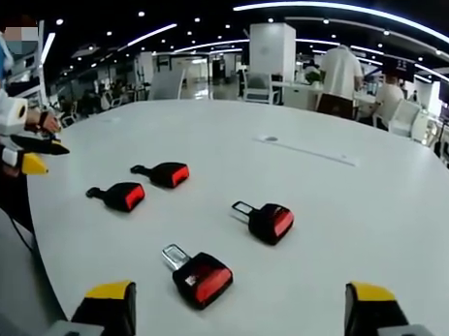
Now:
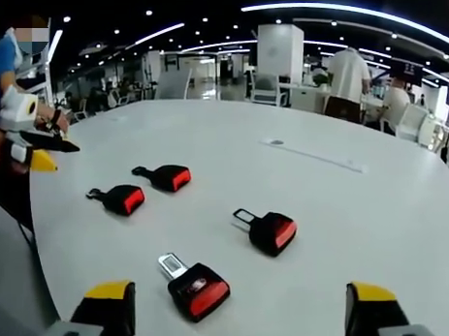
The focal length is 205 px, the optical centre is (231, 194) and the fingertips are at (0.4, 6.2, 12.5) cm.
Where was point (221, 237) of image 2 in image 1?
[221, 229]
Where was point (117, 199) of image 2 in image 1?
[118, 196]
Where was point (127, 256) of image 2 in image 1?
[129, 251]
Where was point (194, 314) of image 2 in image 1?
[199, 300]
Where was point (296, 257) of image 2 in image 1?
[294, 245]
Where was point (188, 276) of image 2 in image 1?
[192, 265]
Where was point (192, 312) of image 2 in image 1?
[197, 299]
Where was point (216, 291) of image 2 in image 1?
[220, 278]
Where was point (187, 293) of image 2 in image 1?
[191, 281]
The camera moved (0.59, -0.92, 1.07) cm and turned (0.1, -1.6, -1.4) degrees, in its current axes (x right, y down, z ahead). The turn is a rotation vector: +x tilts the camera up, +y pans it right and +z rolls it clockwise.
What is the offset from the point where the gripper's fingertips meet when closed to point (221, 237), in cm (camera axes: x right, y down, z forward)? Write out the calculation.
Match in image 1: (221, 229)
Lens distortion: small
Corrected for the turn = (221, 229) rotated by (-0.1, 1.6, 1.4) degrees = (226, 229)
Shift in y = 229 − 237 = -8 px, too small to triangulate
Estimated depth ≈ 26.7 cm
Right of the camera = (x − centre x) × depth ÷ focal length = (221 − 231) × 26.7 ÷ 205 = -1.3 cm
Down from the camera = (y − centre y) × depth ÷ focal length = (237 − 194) × 26.7 ÷ 205 = 5.6 cm
From the fingertips = (right, down, depth) − fingertips = (-1.3, 5.6, 26.7) − (0.4, 6.2, 12.5) = (-1.7, -0.6, 14.2) cm
Would the fingertips close on that exact spot? no
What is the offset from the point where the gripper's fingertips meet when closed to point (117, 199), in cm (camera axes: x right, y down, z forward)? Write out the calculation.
Match in image 1: (118, 196)
Lens distortion: too large to triangulate
Estimated depth ≈ 29.1 cm
Right of the camera ≈ -18.1 cm
Down from the camera ≈ 0.8 cm
From the fingertips = (right, down, depth) − fingertips = (-18.1, 0.8, 29.1) − (0.4, 6.2, 12.5) = (-18.5, -5.4, 16.6) cm
Would the fingertips close on that exact spot? no
